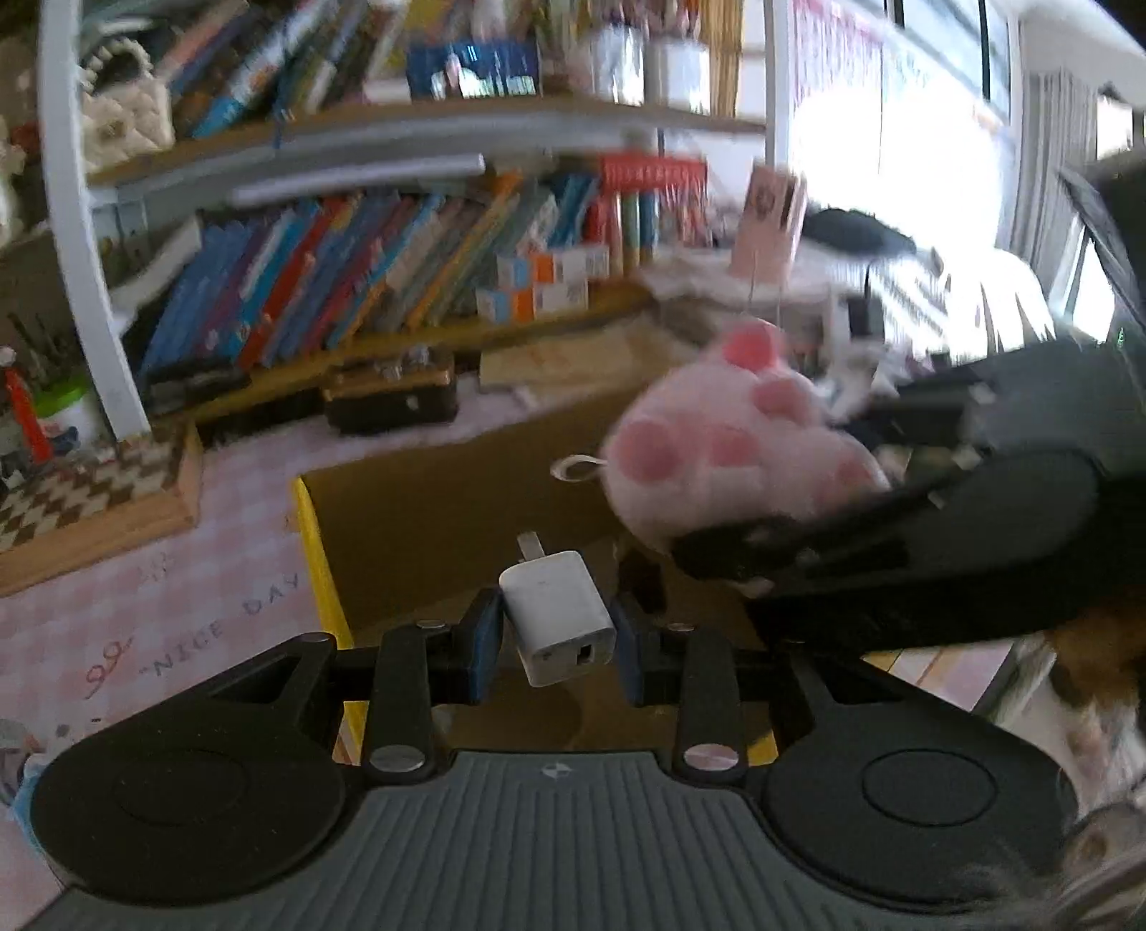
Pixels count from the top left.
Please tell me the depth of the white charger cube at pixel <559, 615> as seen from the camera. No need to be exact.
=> roughly 0.14 m
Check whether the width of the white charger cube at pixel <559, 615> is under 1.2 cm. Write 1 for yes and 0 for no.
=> 0
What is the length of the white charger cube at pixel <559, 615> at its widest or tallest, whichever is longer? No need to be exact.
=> roughly 0.03 m
